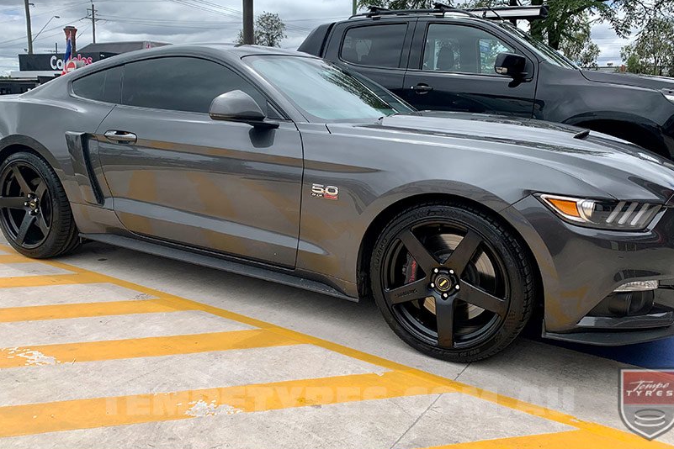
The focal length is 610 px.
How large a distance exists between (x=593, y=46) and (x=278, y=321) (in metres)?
60.2

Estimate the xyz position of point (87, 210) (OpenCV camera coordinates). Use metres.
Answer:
(-1.60, -0.09, 3.90)

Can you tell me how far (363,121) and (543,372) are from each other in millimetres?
1551

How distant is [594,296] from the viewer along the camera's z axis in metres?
2.45

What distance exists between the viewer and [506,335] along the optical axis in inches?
103

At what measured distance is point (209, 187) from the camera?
333 centimetres

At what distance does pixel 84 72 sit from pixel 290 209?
6.63 ft

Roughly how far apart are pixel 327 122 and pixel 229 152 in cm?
55

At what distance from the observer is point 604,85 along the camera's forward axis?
15.8ft

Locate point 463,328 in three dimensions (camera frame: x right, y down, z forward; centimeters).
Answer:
(58, 48, 279)

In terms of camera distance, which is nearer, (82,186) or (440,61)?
(82,186)

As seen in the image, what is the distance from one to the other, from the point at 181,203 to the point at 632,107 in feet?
11.4

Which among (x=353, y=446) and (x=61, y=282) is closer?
(x=353, y=446)

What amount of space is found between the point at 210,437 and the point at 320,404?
464 mm

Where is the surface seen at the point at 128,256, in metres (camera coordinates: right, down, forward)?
(-1.54, 0.24, 4.50)

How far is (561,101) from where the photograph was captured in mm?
4952

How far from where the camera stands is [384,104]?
3.77 metres

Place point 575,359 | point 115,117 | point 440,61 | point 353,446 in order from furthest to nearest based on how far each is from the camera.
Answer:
point 440,61 → point 115,117 → point 575,359 → point 353,446

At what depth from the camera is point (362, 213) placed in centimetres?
287

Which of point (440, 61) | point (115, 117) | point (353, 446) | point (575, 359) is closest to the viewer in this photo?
point (353, 446)

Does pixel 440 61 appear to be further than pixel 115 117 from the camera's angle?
Yes

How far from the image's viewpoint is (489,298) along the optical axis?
260 centimetres

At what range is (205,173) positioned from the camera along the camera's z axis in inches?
131
